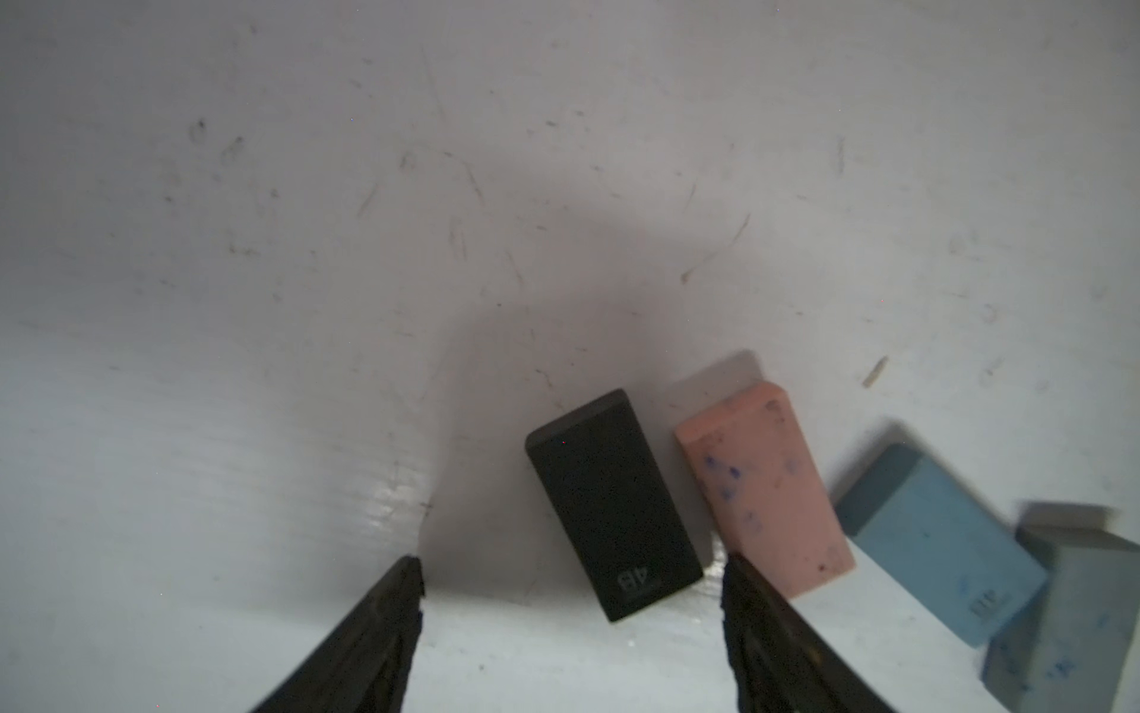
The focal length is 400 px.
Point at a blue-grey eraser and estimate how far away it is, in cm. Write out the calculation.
Location: (908, 513)
Opposite edges: (902, 585), (977, 502)
Size in the image = √((977 − 902)² + (585 − 502)²) = 112 px
Real size ≈ 2.4 cm
Distance = focal length × real size / size in the image = 400 × 2.4 / 112 = 8.6 cm
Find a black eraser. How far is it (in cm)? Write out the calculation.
Location: (591, 456)
Opposite edges: (565, 530), (662, 482)
Size in the image = √((662 − 565)² + (530 − 482)²) = 108 px
Real size ≈ 2.3 cm
Distance = focal length × real size / size in the image = 400 × 2.3 / 108 = 8.5 cm
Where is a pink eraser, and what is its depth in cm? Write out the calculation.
Location: (742, 441)
Opposite edges: (725, 400), (809, 590)
Size in the image = √((809 − 725)² + (590 − 400)²) = 208 px
Real size ≈ 4.6 cm
Distance = focal length × real size / size in the image = 400 × 4.6 / 208 = 8.8 cm
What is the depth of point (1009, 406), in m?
0.10
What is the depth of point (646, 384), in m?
0.09
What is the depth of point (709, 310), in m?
0.09
